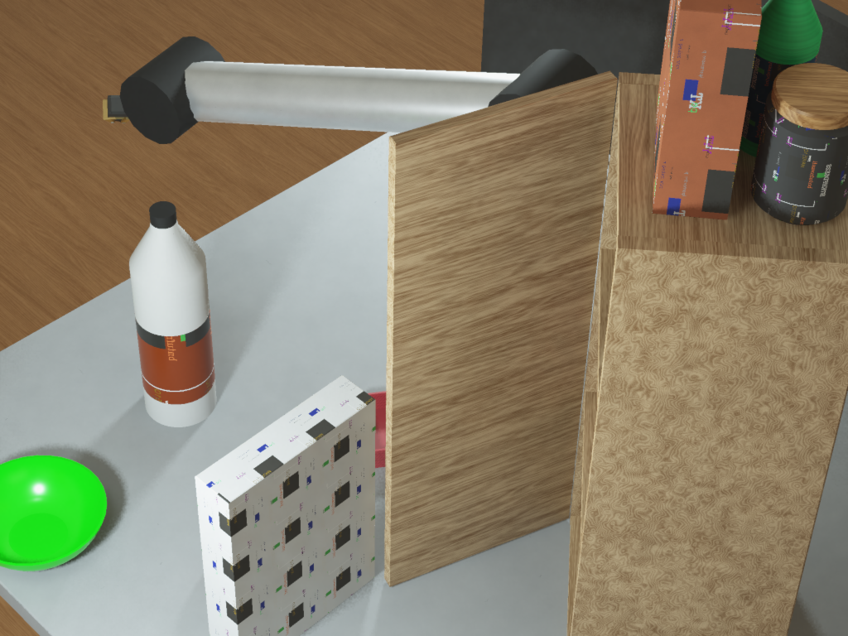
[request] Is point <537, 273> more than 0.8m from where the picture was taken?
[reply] yes
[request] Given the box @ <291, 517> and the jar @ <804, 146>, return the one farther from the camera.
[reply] box
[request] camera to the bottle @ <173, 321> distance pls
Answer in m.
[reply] 2.23
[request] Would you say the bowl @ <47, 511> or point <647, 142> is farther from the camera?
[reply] bowl @ <47, 511>
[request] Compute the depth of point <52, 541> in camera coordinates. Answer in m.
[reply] 2.21
